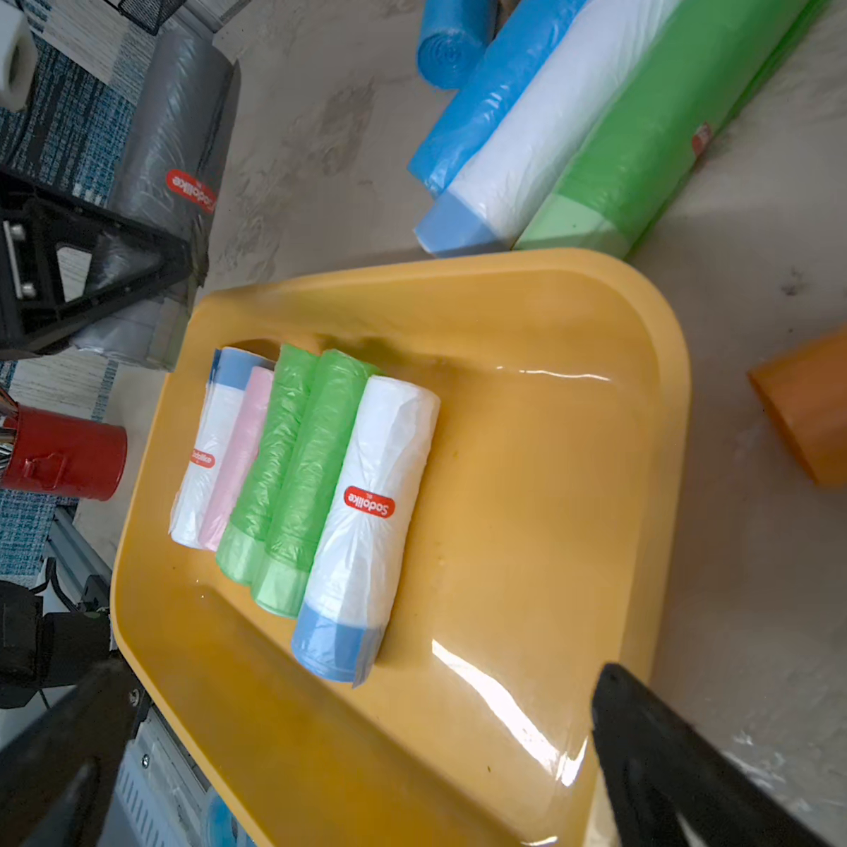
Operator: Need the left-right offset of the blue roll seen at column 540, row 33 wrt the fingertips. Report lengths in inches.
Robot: About 3.6 inches right.
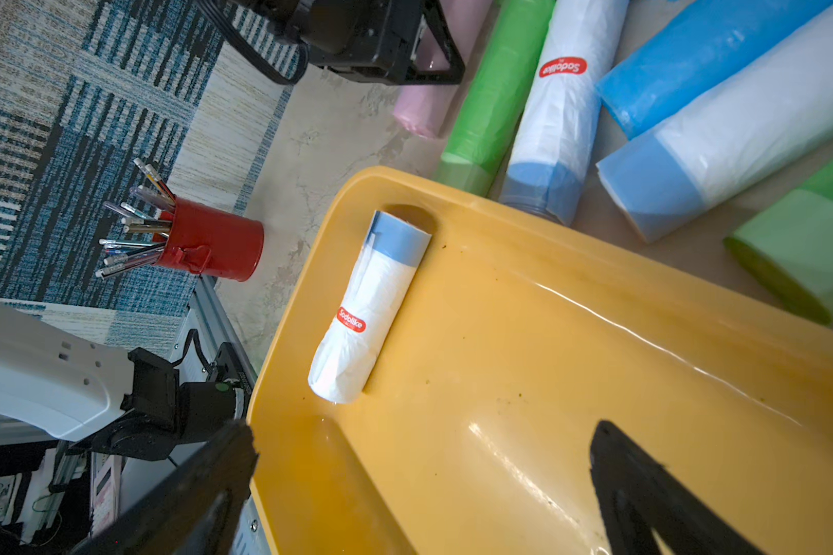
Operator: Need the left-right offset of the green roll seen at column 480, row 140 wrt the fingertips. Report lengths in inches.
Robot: About 1.6 inches right.
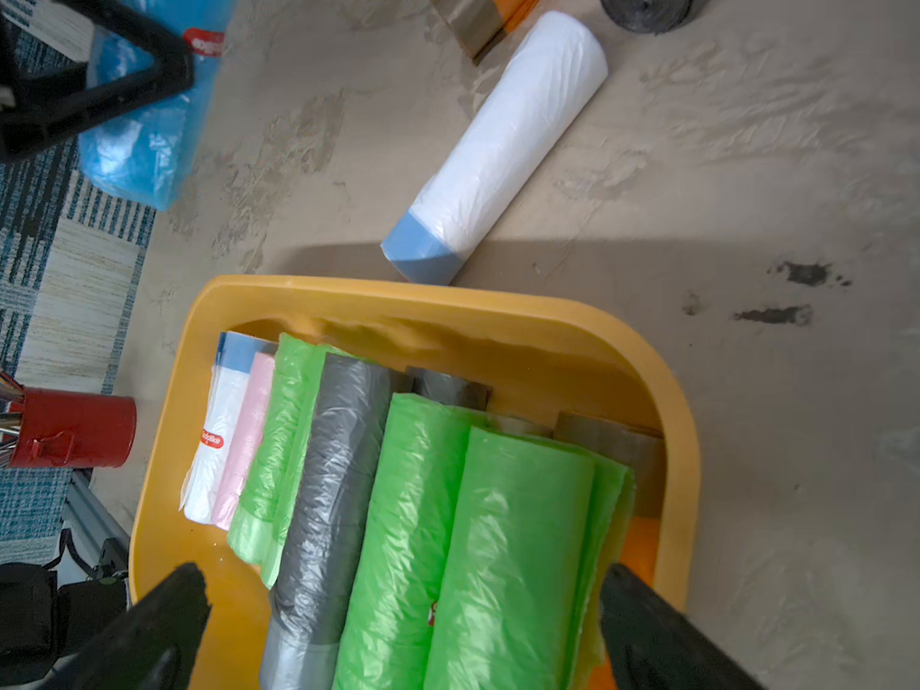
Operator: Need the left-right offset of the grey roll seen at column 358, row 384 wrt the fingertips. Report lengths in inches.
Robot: About 0.8 inches left.
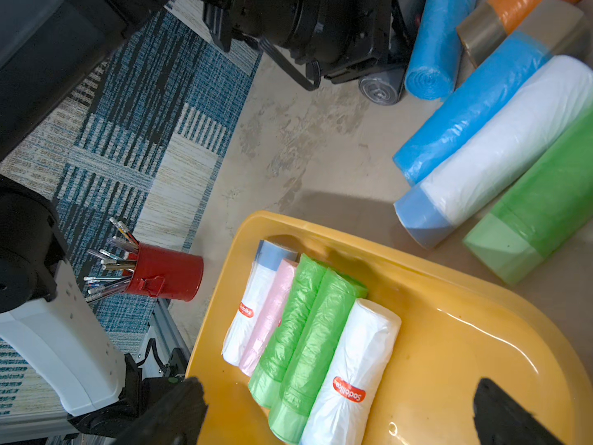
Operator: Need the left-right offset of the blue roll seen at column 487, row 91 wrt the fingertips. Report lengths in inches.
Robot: About 4.5 inches right.
